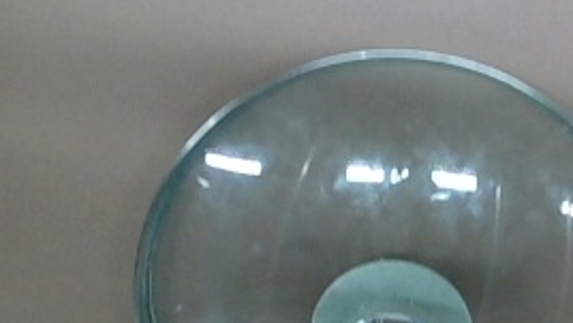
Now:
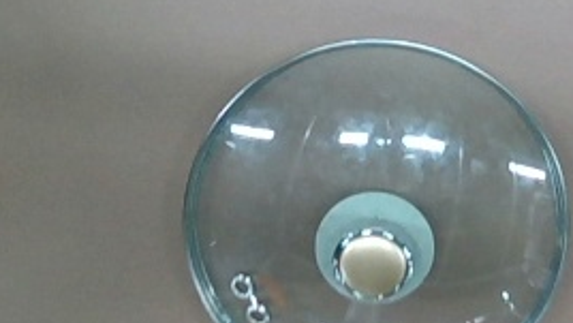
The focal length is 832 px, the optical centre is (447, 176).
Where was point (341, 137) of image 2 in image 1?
[346, 183]
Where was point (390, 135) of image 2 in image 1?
[413, 179]
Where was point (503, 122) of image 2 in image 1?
[565, 163]
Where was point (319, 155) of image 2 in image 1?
[317, 206]
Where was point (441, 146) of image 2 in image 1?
[482, 195]
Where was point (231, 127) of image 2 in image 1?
[199, 167]
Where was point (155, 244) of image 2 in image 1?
[99, 322]
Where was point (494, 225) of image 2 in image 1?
[550, 297]
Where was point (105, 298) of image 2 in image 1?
out of view
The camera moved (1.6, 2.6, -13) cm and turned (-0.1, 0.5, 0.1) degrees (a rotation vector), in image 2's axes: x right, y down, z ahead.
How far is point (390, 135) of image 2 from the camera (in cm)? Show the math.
In image 1: (413, 179)
Lens distortion: small
Corrected for the turn = (413, 179) rotated by (0.1, -0.5, -0.1) degrees = (406, 178)
Shift in y = 178 - 135 = 43 px
Pixels from centre = 178 - 176 = 2 px
Depth = (focal length * move down - pixels from centre * move ahead) / shift = (832 * 2.6 - 2 * (-13)) / 43 = (2163.2 - (-26)) / 43 = 2189.2 / 43 = 50.9 cm
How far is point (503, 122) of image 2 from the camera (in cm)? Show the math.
In image 1: (565, 163)
Lens distortion: small
Corrected for the turn = (565, 163) rotated by (0.1, -0.5, -0.1) degrees = (558, 161)
Shift in x = 558 - 503 = 55 px
Pixels from centre = 558 - 447 = 111 px
Depth = (focal length * move right - pixels from centre * move ahead) / shift = (832 * 1.6 - 111 * (-13)) / 55 = (1331.2 - (-1443)) / 55 = 2774.2 / 55 = 50.4 cm
